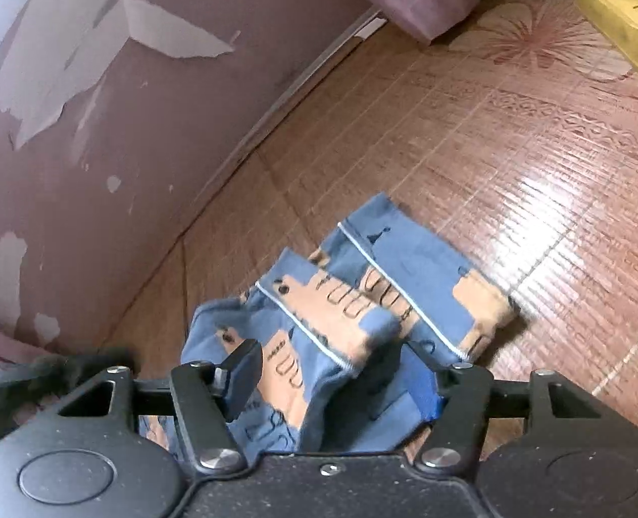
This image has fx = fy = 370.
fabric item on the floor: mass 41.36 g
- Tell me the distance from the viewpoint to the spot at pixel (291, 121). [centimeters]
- Around 45.9 centimetres.
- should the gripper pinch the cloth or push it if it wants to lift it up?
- pinch
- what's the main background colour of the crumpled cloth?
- dusty blue
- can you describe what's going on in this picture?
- a black gripper is reaching down over a crumpled piece of patterned fabric lying on a shiny floor. the wall beside it is worn, with paint peeling off in patches. a couple of other items are just peeking in along the top edge.
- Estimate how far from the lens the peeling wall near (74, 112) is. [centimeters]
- 45.8 centimetres, roughly.
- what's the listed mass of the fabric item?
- 41.36 g
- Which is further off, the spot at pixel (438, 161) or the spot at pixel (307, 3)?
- It's the spot at pixel (307, 3).
